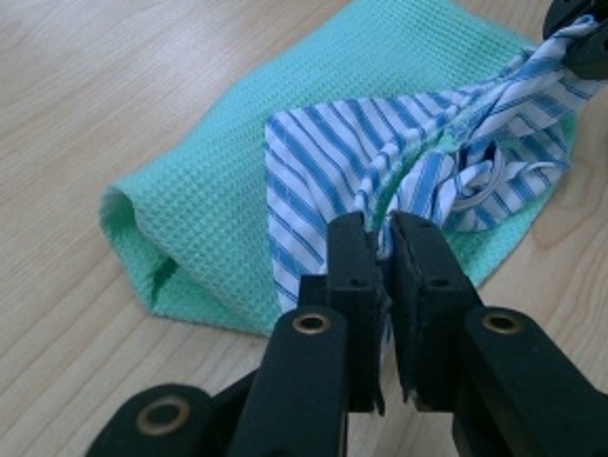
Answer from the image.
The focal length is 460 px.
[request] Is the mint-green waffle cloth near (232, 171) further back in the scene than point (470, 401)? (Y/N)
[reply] Y
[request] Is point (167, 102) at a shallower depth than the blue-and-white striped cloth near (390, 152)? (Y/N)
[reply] N
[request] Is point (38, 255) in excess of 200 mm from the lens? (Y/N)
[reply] N
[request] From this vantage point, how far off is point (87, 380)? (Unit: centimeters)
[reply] Approximately 14.6 cm.
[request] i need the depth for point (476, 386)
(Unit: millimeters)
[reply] The camera is 64 mm from point (476, 386).
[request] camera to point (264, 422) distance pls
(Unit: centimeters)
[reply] The camera is 5.4 cm from point (264, 422).
